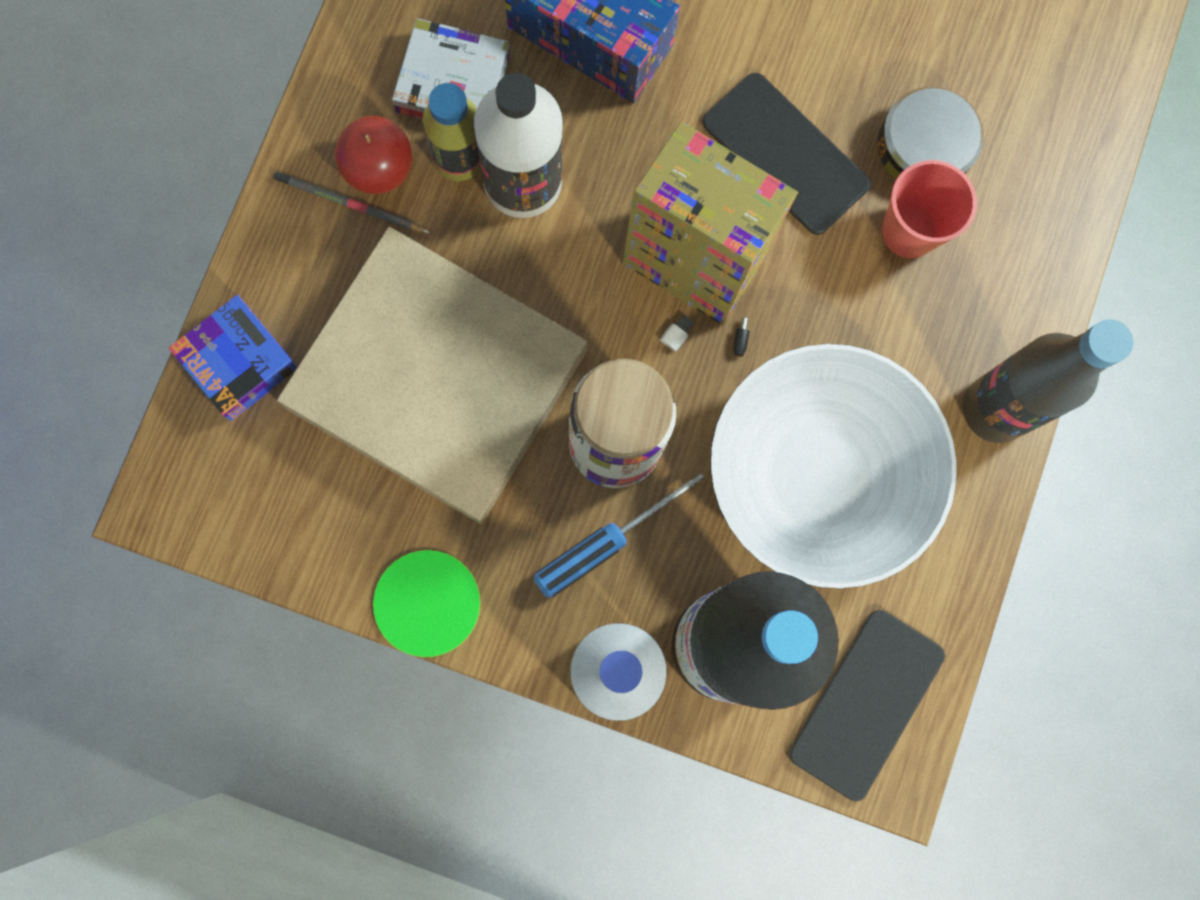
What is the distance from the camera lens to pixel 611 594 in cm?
106.9

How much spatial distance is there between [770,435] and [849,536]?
105mm

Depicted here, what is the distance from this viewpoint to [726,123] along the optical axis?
3.709 feet

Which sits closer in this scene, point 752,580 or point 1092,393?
point 752,580

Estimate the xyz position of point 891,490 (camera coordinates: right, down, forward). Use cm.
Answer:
(24.0, 3.3, 107.8)

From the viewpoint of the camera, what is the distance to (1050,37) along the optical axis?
1162mm

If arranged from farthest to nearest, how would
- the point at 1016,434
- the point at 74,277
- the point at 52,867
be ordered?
the point at 74,277 → the point at 52,867 → the point at 1016,434

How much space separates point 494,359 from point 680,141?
9.30 inches

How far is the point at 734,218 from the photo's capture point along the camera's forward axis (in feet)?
3.091

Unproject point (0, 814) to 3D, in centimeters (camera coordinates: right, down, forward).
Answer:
(-87.4, 53.2, 190.6)

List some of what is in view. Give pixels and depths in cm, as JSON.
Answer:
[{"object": "bowl", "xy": [834, 465], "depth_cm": 108.8}, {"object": "screwdriver", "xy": [594, 550], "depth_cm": 105.1}]

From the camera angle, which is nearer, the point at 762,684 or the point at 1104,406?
the point at 762,684

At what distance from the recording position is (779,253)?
1121mm

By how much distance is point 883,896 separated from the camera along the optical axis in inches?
75.74

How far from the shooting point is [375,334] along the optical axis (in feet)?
3.482

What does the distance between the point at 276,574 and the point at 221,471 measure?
9.7cm

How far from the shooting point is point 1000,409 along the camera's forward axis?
102.3 cm

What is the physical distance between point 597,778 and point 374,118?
1.164 m
